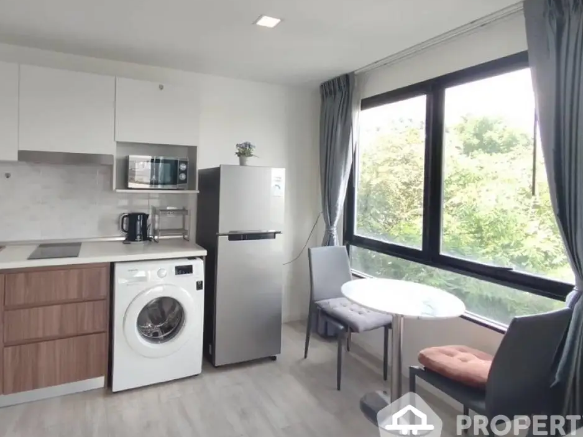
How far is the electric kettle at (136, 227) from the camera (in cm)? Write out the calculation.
Endpoints: (134, 212), (134, 242)
Real size ≈ 24.9 cm
Apparent size = 242 - 212 = 30 px
Focal length ≈ 350 px
Depth = focal length · real size / apparent size = 350 · 24.9 / 30 = 290.5 cm
